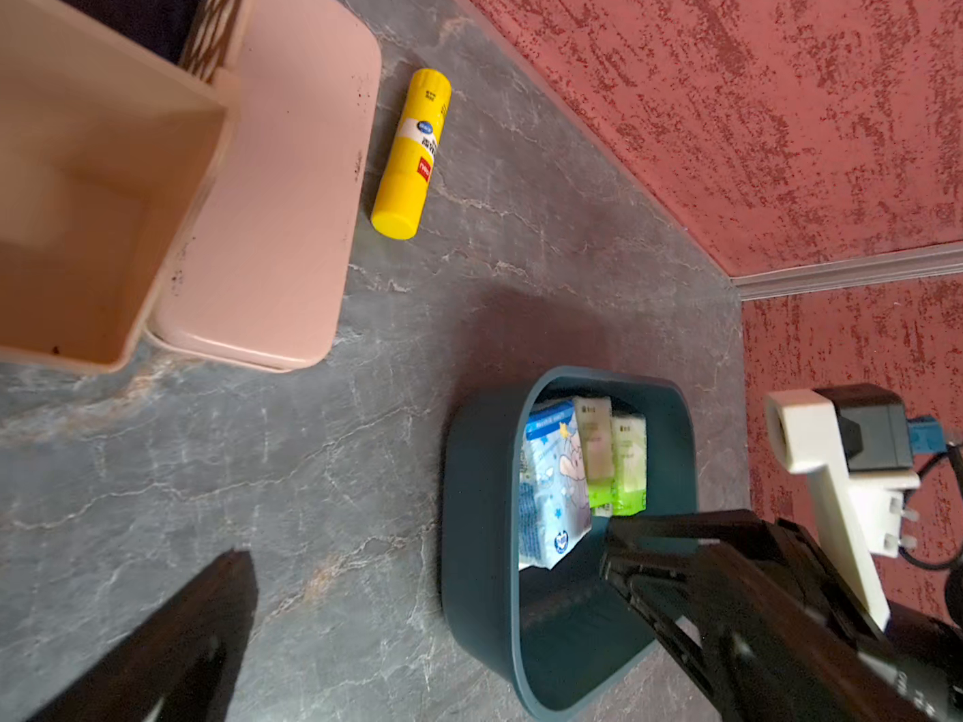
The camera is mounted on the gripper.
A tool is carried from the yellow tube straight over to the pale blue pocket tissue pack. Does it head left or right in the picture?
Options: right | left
right
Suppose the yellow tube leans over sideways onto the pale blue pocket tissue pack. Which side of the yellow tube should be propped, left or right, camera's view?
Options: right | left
right
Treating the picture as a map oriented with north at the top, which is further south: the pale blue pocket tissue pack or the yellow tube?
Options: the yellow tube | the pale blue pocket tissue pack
the pale blue pocket tissue pack
